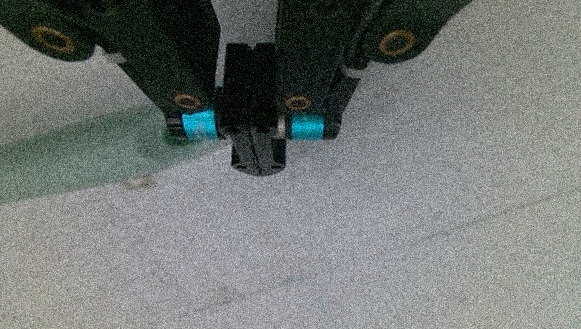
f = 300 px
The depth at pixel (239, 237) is 13.4 centimetres.
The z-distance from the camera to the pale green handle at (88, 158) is 9.5 centimetres.
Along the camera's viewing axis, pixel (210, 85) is 6.8 centimetres out.
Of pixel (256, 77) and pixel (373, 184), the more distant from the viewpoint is pixel (373, 184).
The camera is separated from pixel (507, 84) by 9.6 centimetres.
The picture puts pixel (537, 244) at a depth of 11.7 centimetres.
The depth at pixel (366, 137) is 10.8 centimetres.
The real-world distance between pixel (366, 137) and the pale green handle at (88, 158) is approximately 9.4 centimetres.
